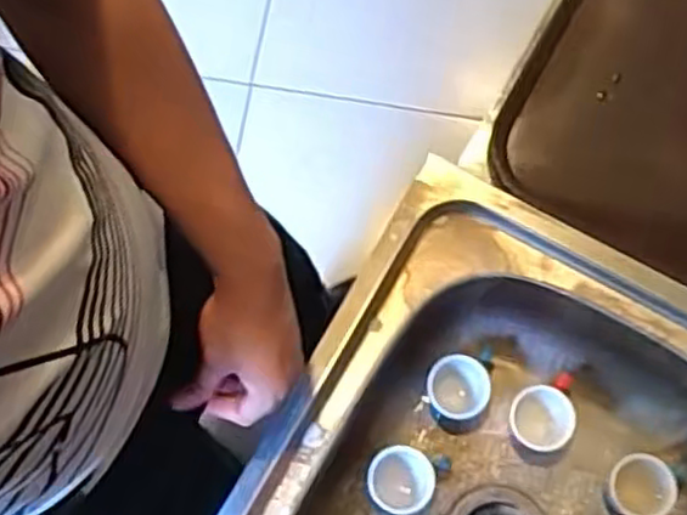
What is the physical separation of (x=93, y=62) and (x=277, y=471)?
42.7cm

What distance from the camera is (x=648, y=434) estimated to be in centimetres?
86.9

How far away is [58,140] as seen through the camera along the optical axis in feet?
1.351

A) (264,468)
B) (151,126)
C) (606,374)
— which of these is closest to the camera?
(151,126)

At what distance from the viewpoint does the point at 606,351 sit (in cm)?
86.1

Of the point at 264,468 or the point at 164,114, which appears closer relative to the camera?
the point at 164,114

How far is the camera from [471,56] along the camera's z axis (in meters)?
1.917

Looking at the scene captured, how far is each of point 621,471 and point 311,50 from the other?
1.397 metres

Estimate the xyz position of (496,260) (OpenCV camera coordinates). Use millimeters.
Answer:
(148, 3, 809)

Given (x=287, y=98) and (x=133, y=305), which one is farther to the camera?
(x=287, y=98)

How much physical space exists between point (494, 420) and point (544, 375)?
2.79 inches

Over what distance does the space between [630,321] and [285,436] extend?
341mm

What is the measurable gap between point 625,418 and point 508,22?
1.219 meters

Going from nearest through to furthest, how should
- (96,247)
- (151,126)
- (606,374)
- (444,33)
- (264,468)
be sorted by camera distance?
(96,247)
(151,126)
(264,468)
(606,374)
(444,33)

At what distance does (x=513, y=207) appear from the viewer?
811 millimetres

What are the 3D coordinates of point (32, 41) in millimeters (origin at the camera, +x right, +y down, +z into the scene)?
(-169, -117, 467)

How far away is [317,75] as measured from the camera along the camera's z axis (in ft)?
6.536

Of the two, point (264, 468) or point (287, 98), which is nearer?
point (264, 468)

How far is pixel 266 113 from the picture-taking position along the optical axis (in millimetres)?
1675

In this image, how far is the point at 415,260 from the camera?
2.638 feet

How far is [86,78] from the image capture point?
474 mm

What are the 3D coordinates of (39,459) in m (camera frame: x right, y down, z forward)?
(-0.147, 0.098, 0.419)

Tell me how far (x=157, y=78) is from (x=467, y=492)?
56.2 centimetres
